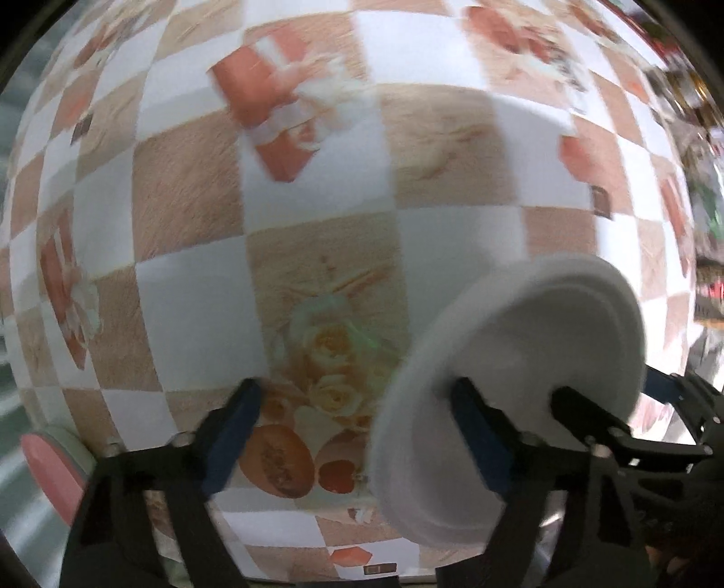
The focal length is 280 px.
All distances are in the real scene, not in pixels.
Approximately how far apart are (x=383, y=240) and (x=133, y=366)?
5.71 inches

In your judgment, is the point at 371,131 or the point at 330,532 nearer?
the point at 371,131

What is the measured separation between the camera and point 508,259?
0.114 metres

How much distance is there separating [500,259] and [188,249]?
141 mm

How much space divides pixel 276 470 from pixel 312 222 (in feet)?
0.411

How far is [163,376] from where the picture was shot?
0.376ft

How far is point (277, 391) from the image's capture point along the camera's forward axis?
119 millimetres

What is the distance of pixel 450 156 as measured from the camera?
0.106m

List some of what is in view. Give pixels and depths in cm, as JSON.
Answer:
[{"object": "checked tablecloth", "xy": [317, 204], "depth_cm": 10.8}, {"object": "white plate", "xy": [512, 398], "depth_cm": 11.8}]

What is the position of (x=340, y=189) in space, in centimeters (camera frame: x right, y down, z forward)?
(-0.7, -4.9, 10.7)

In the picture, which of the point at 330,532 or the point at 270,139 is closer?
the point at 270,139

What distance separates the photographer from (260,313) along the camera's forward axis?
4.45 inches

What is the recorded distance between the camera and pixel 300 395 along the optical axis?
120 mm

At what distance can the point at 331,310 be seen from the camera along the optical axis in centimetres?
11.5

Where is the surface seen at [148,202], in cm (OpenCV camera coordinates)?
(-10.4, -5.2, 10.2)

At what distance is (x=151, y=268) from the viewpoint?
10.7cm

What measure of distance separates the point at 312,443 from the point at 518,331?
0.369ft
